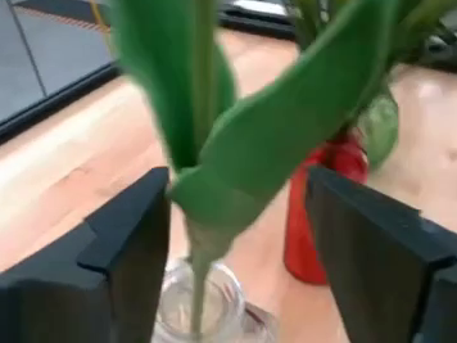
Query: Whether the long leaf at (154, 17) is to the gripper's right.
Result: no
